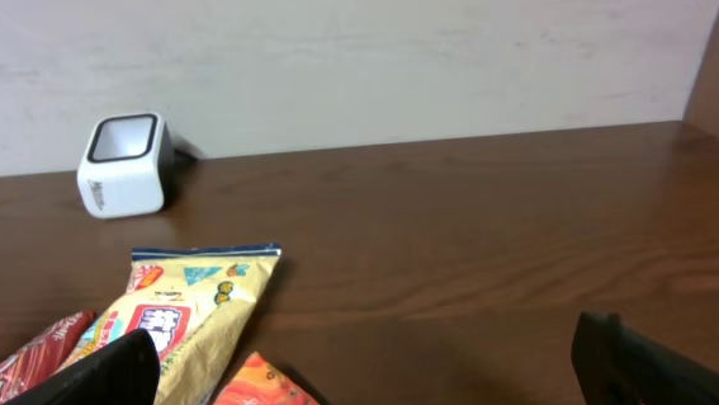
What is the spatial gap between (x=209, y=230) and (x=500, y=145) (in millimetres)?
401

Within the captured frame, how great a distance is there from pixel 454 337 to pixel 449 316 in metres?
0.020

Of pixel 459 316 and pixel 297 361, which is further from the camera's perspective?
pixel 459 316

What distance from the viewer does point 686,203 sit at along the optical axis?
1.409 ft

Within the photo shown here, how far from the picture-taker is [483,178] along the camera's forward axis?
502 millimetres

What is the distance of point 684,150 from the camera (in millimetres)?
539

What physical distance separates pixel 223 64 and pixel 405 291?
1.272 ft

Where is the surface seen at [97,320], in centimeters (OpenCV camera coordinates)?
(-19.1, 8.6, 29.3)

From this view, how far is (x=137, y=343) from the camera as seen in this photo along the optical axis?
87mm

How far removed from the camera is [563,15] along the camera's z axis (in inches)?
21.26

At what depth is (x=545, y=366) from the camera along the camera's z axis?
27.1cm

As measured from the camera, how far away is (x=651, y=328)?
0.960 ft

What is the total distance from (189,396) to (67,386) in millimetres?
205

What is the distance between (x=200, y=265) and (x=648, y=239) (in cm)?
39.8

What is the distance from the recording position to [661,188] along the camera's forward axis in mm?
460

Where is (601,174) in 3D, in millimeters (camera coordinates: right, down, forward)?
(289, -33, 493)

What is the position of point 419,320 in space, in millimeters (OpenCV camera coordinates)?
(45, 90, 311)

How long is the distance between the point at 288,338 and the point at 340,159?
31.2cm

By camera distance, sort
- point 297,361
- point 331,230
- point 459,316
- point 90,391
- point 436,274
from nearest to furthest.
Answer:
point 90,391
point 297,361
point 459,316
point 436,274
point 331,230

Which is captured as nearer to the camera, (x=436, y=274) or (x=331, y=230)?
(x=436, y=274)

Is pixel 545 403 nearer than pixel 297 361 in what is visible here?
Yes

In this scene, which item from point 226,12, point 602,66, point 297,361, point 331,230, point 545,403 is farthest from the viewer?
point 602,66

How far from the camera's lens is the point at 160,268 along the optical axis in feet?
1.046
